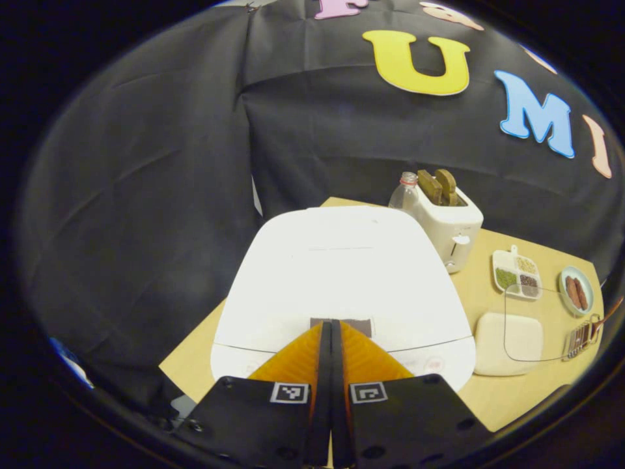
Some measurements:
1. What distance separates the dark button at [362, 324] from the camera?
16.5 cm
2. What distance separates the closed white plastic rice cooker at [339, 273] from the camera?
21.9 cm
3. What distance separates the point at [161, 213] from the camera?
60.6 cm
